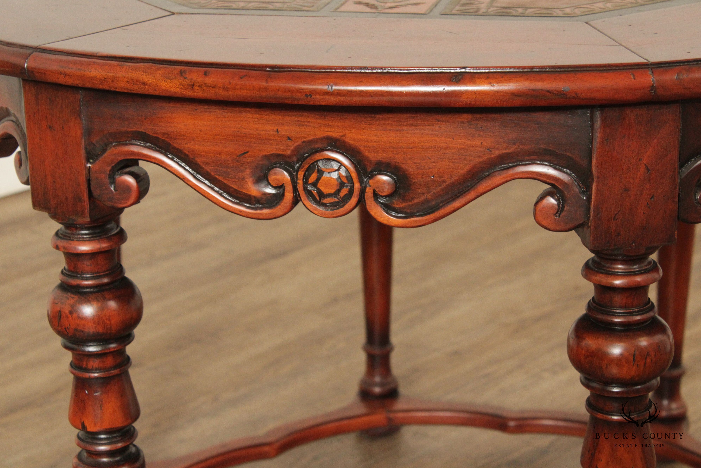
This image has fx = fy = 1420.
Q1. How far is the carved scroll motif at (332, 187) from me, looking through this camera?
Options: 0.8m | 0.5m | 0.3m | 1.3m
A1. 1.3m

Q2. Could you tell me how long the carved scroll motif at (332, 187) is in the real world?
Options: 0.5m | 4.0m | 0.9m | 2.0m
A2. 0.5m

Q3. What depth would a depth sensor at the camera report for the carved rosette medallion at (329, 184)?
Options: 1.3m | 0.2m | 0.3m | 0.7m
A3. 1.3m

